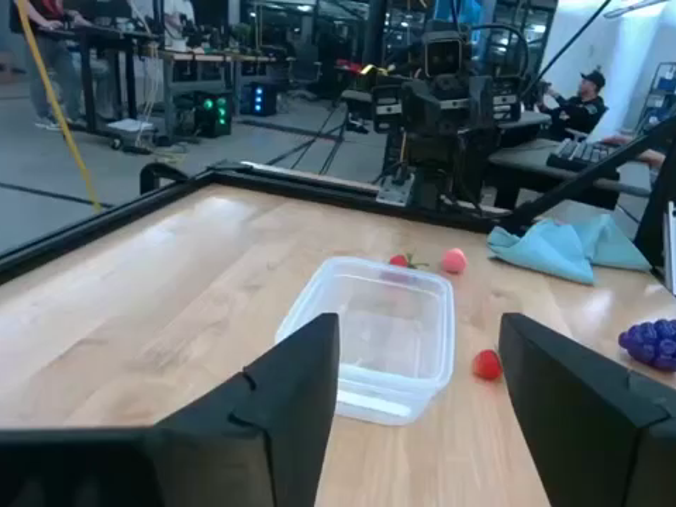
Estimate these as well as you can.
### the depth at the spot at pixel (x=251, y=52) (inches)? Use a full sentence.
Seen from the camera, the spot at pixel (x=251, y=52) lies at a depth of 152.8in.

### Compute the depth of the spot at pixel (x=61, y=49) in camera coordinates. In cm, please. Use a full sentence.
The camera is separated from the spot at pixel (x=61, y=49) by 353.8cm.

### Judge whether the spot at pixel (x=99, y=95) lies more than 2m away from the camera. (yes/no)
yes

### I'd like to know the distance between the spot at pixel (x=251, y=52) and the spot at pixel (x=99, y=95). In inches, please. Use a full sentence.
The estimated distance from the spot at pixel (x=99, y=95) to the spot at pixel (x=251, y=52) is 47.8in.

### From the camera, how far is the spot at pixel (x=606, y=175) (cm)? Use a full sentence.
The estimated depth of the spot at pixel (x=606, y=175) from the camera is 70.3cm.

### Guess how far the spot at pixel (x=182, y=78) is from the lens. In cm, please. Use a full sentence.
Measured from the camera, the spot at pixel (x=182, y=78) is 369.8cm away.

